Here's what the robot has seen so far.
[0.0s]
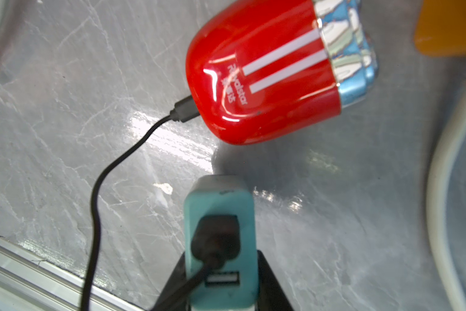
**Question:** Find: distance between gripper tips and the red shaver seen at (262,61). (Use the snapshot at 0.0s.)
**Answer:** Around 0.083m to the red shaver seen at (262,61).

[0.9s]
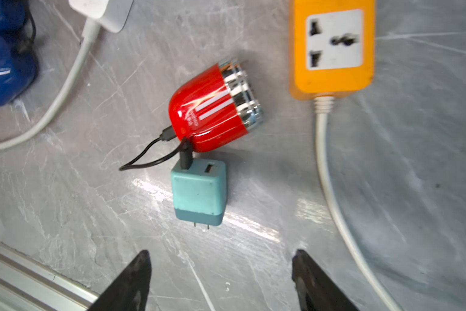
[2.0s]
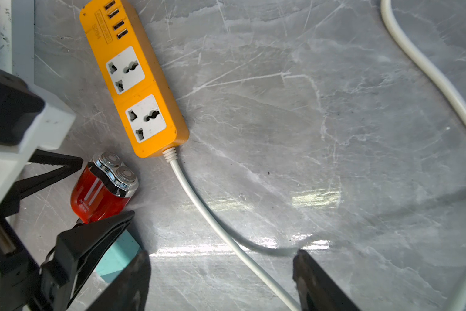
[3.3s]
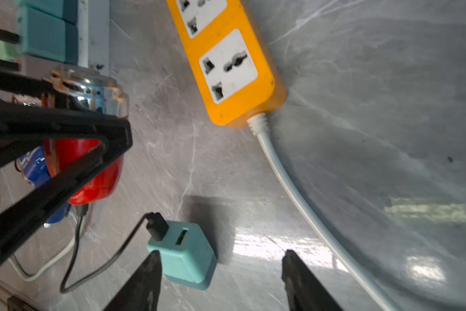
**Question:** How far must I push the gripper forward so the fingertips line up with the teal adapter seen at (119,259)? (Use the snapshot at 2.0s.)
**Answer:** About 0.071m along the axis.

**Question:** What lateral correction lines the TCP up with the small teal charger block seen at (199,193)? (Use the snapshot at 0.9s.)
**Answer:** Best guess: 0.019m left.

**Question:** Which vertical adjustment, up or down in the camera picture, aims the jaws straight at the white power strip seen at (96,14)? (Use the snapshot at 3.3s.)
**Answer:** The gripper should go up.

